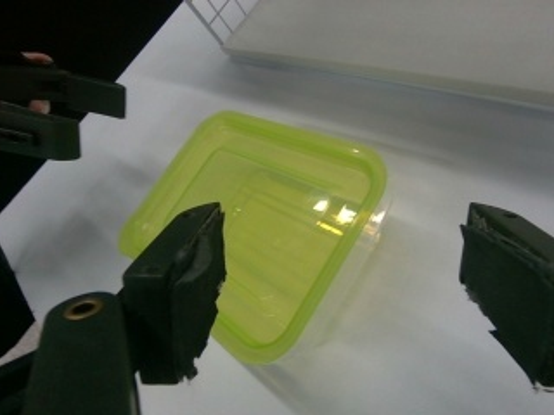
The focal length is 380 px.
Point (172, 38) and point (64, 210) differ in depth, and the closer of them is point (64, 210).
Along the camera's viewing axis, point (262, 324) is 218 millimetres out.
A straight line from point (262, 324) to point (199, 280) would be 146 millimetres long.
